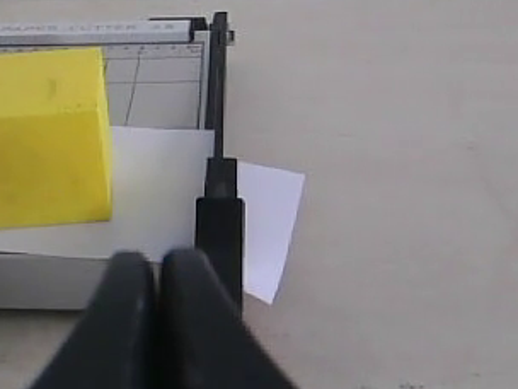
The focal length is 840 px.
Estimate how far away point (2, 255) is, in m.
0.37
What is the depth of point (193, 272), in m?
0.11
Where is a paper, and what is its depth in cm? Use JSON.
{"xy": [157, 162], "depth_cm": 42.3}
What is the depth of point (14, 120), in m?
0.36
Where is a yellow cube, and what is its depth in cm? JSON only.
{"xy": [36, 125], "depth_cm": 35.9}
